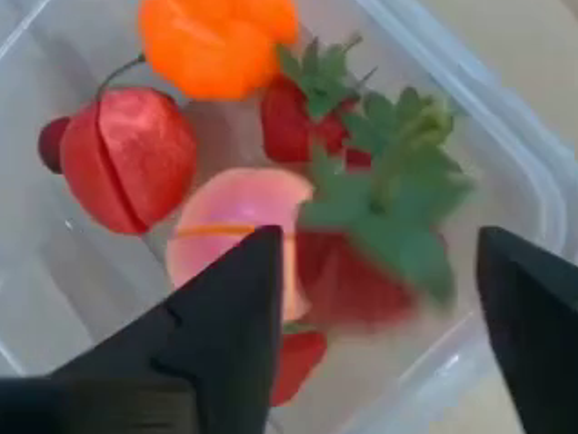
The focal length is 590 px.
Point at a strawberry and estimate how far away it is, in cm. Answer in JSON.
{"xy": [308, 98], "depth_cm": 19.0}
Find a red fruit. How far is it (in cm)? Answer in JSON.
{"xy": [129, 142], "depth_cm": 18.9}
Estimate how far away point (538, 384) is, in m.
0.082
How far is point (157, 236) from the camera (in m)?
0.232
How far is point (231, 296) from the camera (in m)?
0.076
